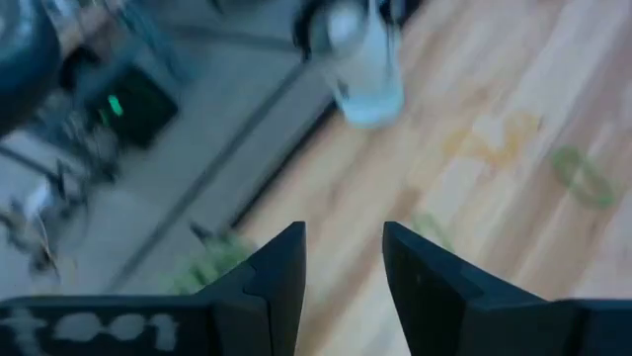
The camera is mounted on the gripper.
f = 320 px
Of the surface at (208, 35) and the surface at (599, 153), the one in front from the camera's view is the surface at (599, 153).
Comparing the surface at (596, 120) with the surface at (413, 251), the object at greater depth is the surface at (596, 120).
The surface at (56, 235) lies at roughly 249.5 centimeters from the camera.
